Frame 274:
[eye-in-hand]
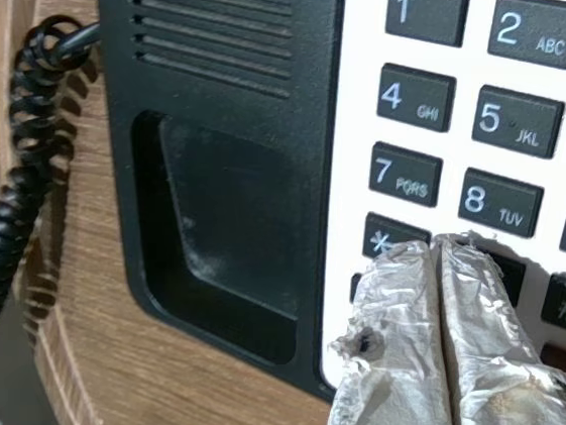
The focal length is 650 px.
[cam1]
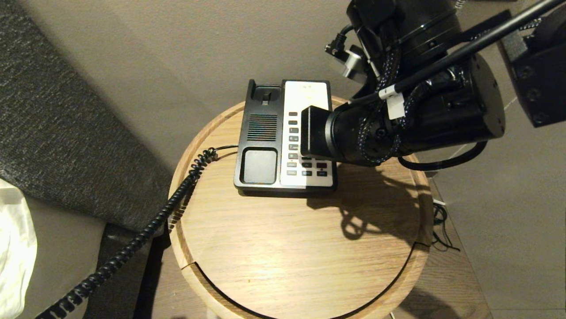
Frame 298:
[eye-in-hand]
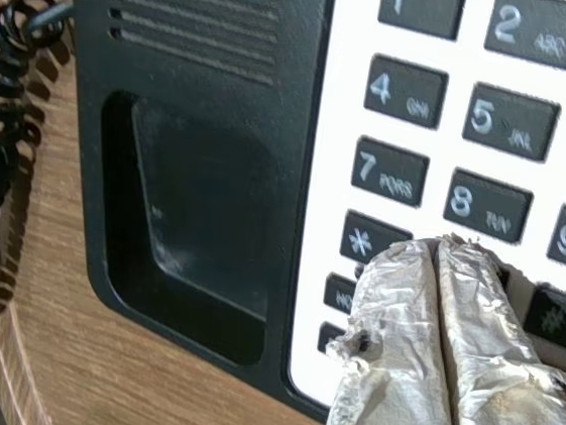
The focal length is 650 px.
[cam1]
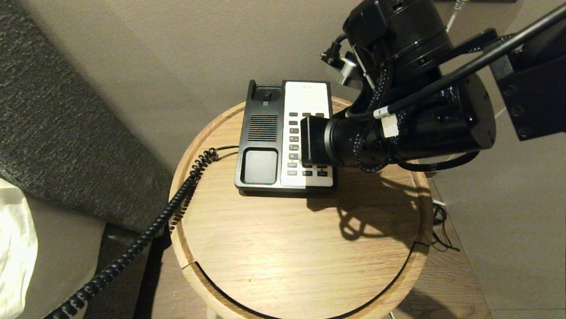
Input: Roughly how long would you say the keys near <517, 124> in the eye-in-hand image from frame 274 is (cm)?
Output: about 1.4cm
